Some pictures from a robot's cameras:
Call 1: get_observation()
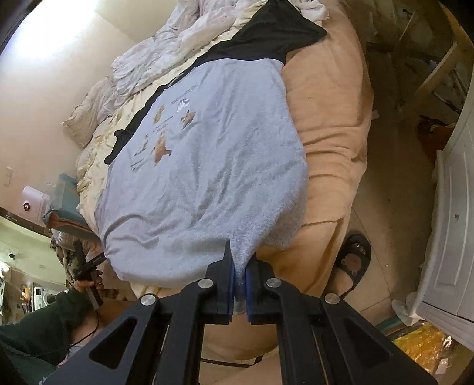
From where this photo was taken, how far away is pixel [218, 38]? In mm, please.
599 mm

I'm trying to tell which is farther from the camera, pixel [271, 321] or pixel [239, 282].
pixel [239, 282]

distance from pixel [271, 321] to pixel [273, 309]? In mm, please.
7 mm

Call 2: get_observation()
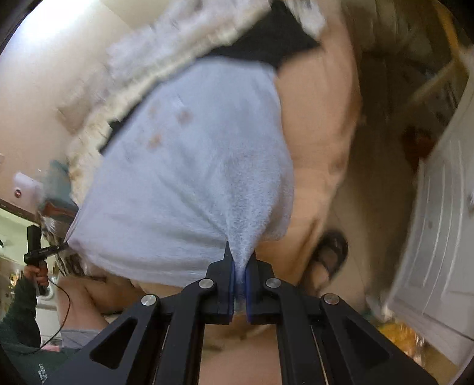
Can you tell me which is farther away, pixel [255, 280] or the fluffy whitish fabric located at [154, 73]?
the fluffy whitish fabric located at [154, 73]

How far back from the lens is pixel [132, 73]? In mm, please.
900 mm

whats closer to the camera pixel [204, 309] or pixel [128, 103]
pixel [204, 309]

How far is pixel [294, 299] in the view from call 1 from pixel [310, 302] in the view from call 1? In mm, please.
9 mm

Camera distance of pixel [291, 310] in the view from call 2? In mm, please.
60 mm

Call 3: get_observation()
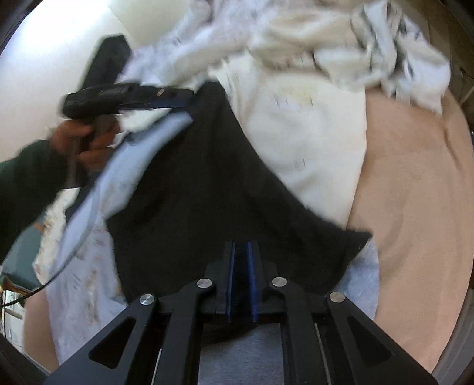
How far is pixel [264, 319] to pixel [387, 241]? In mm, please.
88 mm

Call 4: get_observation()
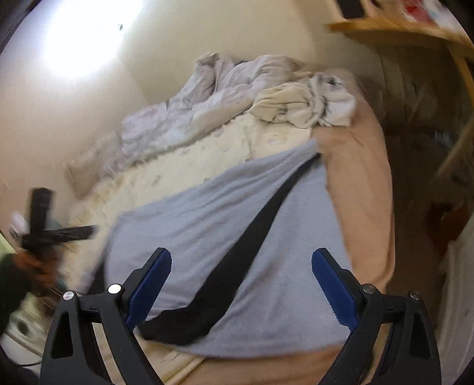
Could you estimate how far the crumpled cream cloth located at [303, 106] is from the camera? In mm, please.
382 mm

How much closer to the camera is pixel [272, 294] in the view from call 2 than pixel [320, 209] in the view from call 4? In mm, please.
154 mm

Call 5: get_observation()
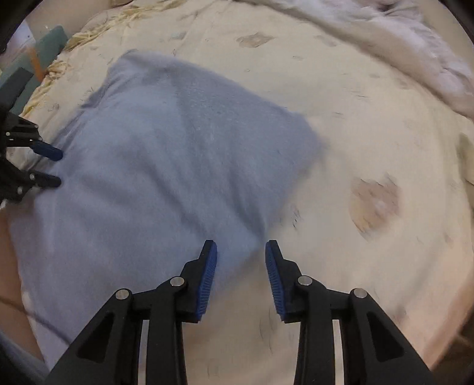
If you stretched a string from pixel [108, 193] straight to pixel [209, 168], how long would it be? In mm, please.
95 mm

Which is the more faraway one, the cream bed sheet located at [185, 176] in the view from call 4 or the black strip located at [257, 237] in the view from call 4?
the cream bed sheet

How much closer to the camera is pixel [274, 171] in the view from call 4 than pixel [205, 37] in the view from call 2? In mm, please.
296 mm

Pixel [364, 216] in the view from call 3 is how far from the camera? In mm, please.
100 mm

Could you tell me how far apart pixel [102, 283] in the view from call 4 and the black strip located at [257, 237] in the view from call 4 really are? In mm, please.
401 mm

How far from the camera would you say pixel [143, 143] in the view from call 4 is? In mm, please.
1013 mm

